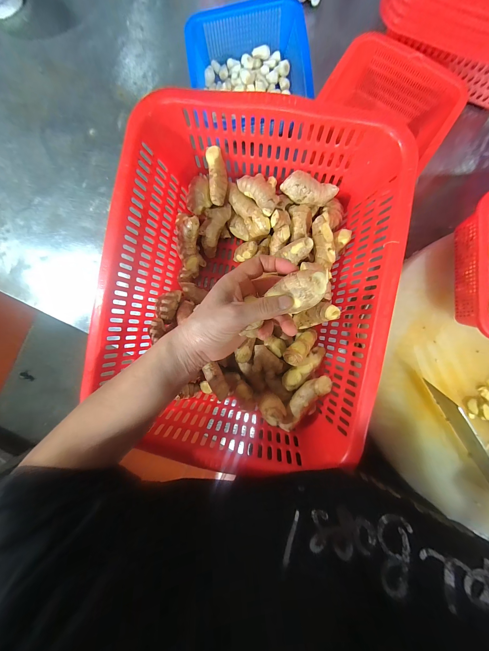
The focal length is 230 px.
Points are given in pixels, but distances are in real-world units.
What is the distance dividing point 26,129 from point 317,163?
0.55 meters

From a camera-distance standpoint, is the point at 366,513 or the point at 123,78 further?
the point at 123,78

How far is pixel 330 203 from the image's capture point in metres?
0.34

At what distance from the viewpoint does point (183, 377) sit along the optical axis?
227 millimetres

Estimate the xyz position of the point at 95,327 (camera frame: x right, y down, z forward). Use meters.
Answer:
(-0.179, 0.003, 0.273)

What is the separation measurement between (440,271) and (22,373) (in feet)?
5.98

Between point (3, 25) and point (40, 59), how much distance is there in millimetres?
98

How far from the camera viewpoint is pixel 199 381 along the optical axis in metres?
0.36

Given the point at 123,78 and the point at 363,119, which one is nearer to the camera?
the point at 363,119

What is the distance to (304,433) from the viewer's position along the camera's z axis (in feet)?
1.04

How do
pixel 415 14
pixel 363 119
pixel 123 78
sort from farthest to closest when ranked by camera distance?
pixel 123 78 > pixel 415 14 > pixel 363 119

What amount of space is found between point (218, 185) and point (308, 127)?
0.426 ft

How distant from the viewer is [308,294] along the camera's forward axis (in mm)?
202

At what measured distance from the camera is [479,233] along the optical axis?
266 mm

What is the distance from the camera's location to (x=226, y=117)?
0.897 ft

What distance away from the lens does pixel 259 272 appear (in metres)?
0.23

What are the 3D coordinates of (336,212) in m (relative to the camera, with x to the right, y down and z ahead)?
(0.136, -0.166, 0.332)

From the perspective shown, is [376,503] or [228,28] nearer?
[376,503]

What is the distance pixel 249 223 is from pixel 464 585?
16.31 inches

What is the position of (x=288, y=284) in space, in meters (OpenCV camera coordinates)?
(0.041, -0.038, 0.211)

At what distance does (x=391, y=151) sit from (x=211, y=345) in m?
0.30

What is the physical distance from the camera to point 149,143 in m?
0.28

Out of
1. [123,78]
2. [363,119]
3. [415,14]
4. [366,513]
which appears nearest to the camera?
[366,513]
